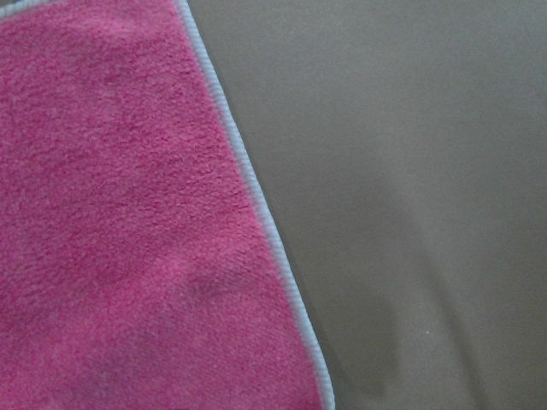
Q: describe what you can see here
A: a fuzzy pink cloth with a pale bluish-white stitched edge lies across the left side of the view. the rest is a plain grey-brown surface with some soft shadows on it. nothing else is clearly visible.
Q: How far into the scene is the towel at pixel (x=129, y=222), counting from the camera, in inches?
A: The towel at pixel (x=129, y=222) sits about 7.1 inches away.
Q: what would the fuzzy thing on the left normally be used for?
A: wiping or drying things
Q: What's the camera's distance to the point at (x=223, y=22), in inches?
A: It's 7.3 inches away.
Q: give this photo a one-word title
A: cloth
